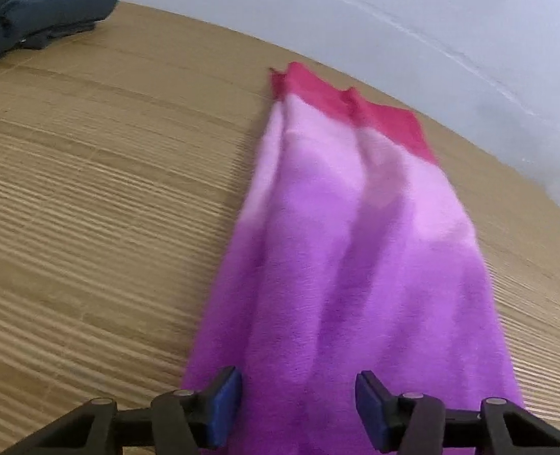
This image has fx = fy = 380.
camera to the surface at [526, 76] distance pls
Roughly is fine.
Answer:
Its depth is about 67 centimetres.
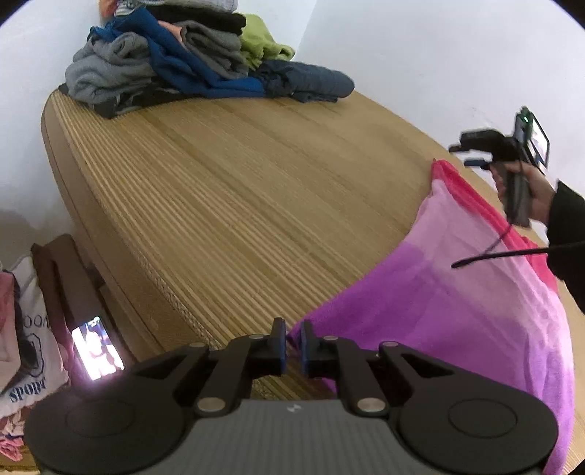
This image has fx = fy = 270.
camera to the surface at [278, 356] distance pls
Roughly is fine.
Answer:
Its depth is about 9 centimetres.
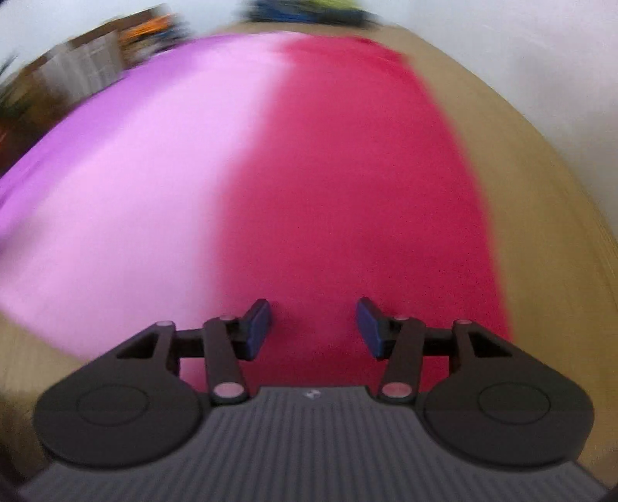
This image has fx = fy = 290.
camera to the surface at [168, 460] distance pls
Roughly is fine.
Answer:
Its depth is about 4 centimetres.
